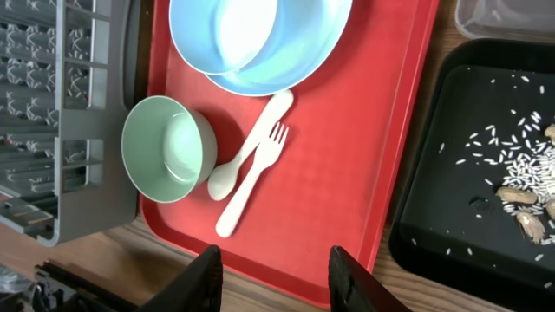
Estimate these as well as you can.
How far must the end effector move forward until its tips are level with the black tray @ (499, 274)?
a) 6 cm b) 10 cm
-> b
Compute the up-down displacement of the black tray @ (499, 274) from the gripper's pointing axis in the tool frame.
a) 12 cm down b) 12 cm up
-> a
In this image, is the bowl @ (168, 138) less than 40 cm from the tips of the fingers?
a) No b) Yes
-> b
The red tray @ (318, 204) - right of the hand or not?
a) No b) Yes
-> b
Which way to the black tray @ (499, 274) from the tool tip, left or right?
a) left b) right
-> b
